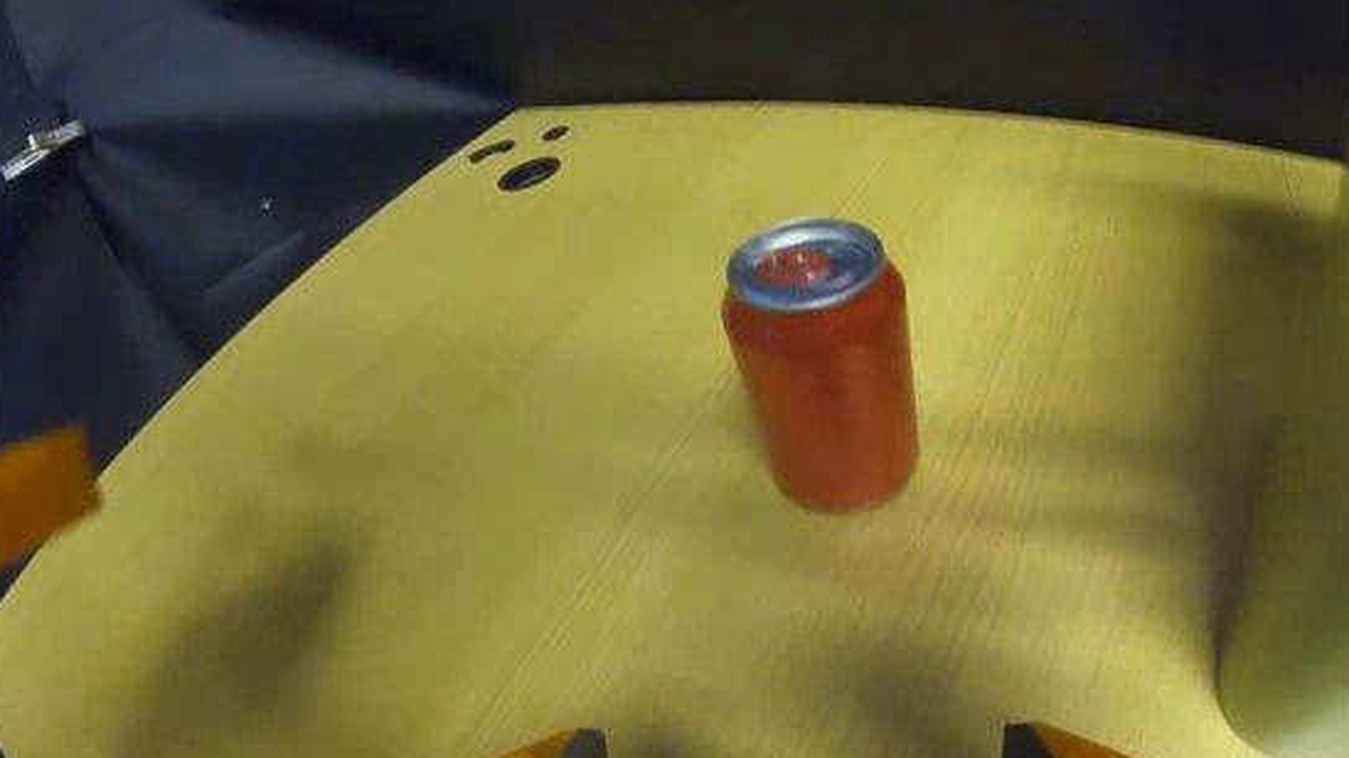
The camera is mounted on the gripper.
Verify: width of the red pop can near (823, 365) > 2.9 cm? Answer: Yes.
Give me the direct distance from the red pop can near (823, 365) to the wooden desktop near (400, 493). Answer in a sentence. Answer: They're about 24.9 cm apart.
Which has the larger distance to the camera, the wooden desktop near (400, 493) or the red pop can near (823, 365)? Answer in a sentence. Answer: The farther one is the wooden desktop.
